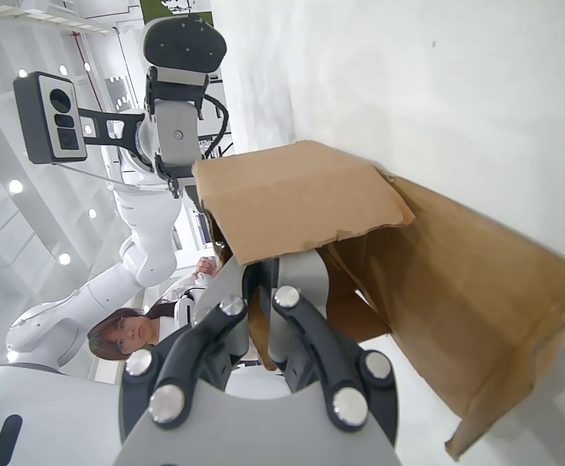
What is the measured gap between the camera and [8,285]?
3266 mm

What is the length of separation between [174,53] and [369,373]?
213 millimetres

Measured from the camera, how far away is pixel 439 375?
0.302ft

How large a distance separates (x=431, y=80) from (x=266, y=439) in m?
0.105

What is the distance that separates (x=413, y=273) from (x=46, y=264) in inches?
221.68

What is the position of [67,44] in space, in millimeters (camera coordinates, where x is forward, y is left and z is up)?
(4639, 4661, 4113)

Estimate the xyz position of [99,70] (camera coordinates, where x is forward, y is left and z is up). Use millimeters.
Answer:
(5187, 4256, 3798)

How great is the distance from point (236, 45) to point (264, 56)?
13.6 centimetres

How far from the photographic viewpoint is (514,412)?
65 mm

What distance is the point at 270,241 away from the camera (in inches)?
3.04

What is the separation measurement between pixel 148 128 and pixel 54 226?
5.605m

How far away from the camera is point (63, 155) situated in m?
0.175

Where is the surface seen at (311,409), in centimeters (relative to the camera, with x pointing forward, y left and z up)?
(5.6, -0.7, -4.2)

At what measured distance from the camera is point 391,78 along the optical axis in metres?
0.086

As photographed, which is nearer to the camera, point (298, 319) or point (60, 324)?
point (298, 319)

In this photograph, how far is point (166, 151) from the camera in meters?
0.207

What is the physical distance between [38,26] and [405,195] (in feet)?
23.650

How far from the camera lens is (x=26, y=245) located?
3547 millimetres

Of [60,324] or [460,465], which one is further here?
[60,324]

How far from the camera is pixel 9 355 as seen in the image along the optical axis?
40.2cm

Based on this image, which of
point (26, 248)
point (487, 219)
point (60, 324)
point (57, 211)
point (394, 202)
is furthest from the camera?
point (57, 211)

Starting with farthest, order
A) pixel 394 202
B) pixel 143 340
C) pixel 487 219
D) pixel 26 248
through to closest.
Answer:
1. pixel 26 248
2. pixel 143 340
3. pixel 394 202
4. pixel 487 219
